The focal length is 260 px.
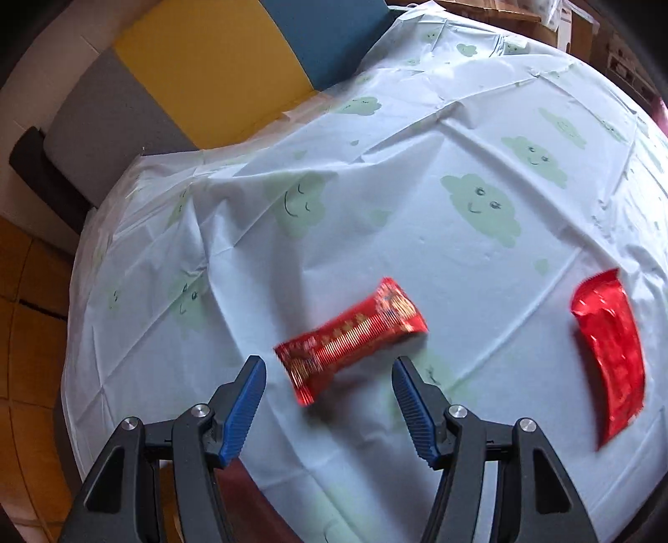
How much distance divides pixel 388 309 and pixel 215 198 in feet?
0.63

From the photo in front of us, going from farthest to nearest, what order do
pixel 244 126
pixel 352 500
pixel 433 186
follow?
pixel 244 126 → pixel 433 186 → pixel 352 500

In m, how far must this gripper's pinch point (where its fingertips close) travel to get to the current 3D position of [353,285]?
0.05

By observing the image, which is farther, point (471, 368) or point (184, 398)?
point (184, 398)

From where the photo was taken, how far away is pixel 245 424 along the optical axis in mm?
86

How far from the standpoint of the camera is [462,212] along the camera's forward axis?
5.96 inches

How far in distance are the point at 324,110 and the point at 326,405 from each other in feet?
2.11

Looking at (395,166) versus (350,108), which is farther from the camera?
(350,108)

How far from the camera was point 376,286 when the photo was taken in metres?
0.15

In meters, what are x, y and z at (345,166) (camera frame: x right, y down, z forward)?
(0.013, -0.093, 0.175)

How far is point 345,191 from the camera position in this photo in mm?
170

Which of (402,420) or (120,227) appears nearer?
(402,420)

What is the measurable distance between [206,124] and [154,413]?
0.71 metres

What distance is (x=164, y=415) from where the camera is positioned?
17.4cm

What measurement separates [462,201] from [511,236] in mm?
42

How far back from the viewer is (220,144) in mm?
605

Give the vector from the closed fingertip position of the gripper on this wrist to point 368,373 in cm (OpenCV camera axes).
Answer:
(2.2, 1.1, 0.7)

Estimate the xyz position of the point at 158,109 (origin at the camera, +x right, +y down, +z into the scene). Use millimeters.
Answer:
(-455, -487, 441)

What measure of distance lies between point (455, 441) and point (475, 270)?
10.8cm

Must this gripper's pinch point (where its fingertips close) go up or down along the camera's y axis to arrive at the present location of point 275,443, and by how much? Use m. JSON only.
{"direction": "down", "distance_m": 0.061}

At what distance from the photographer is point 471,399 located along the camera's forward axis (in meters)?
0.12

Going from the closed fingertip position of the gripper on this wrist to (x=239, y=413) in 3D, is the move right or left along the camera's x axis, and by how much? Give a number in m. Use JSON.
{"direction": "left", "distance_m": 0.032}

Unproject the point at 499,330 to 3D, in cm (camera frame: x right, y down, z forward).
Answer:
(9.9, 2.2, 12.3)

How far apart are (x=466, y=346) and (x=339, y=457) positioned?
97 mm

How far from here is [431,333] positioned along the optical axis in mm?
134

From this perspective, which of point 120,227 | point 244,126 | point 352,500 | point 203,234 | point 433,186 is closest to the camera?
point 352,500

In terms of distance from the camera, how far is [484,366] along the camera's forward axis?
4.69 inches
